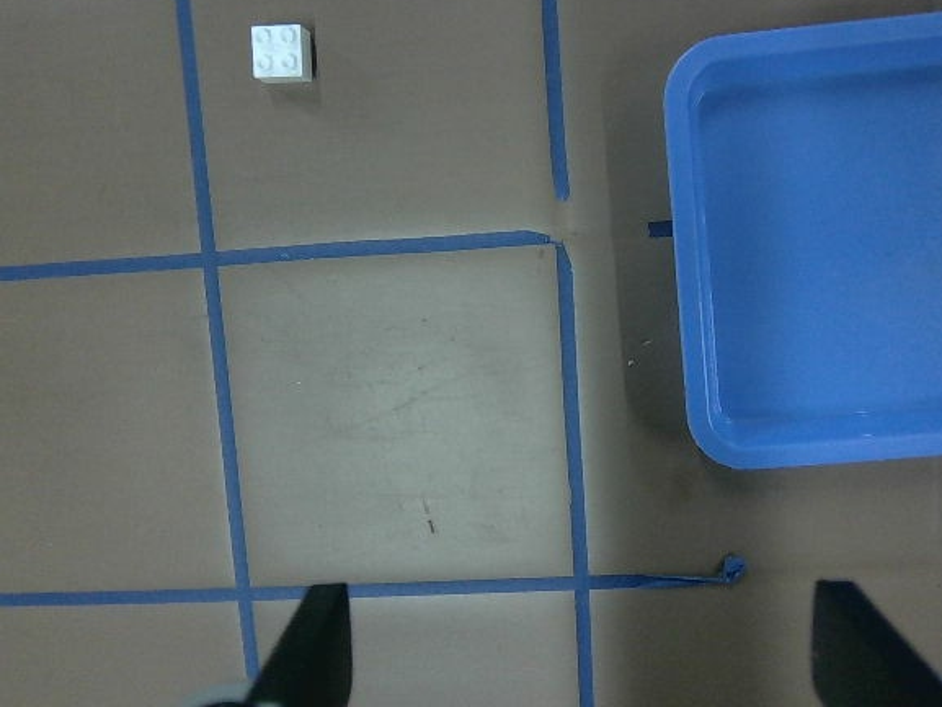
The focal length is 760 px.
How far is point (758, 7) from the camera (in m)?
0.478
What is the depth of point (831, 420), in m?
0.496
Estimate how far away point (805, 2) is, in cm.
47.6
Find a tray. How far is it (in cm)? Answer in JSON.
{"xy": [694, 250], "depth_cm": 46.3}
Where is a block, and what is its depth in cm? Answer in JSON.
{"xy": [281, 53], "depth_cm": 48.4}
